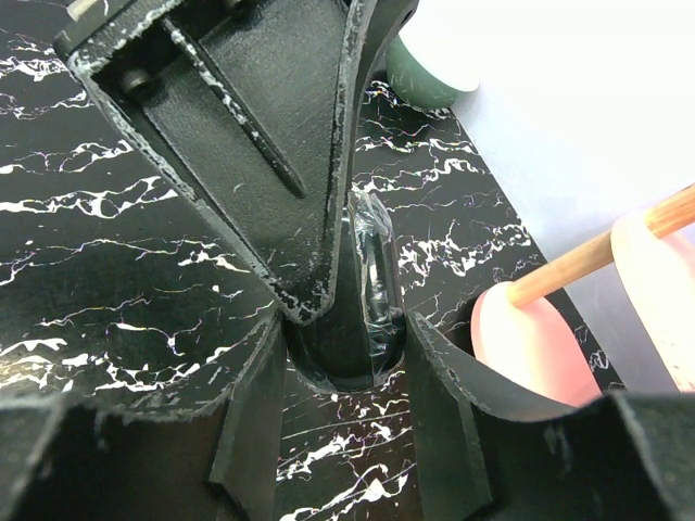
Find the difference in distance from the camera, the spot at [647, 343] versus the spot at [223, 48].
=> 47.6 centimetres
Find the difference in distance from the camera, the spot at [515, 54] versus the spot at [317, 130].
=> 52.1 centimetres
Find the difference in distance from the camera, the spot at [530, 227] versus the spot at [382, 264].
=> 53.6 centimetres
What distance is the spot at [384, 140] from the camera at?
=> 58.2 centimetres
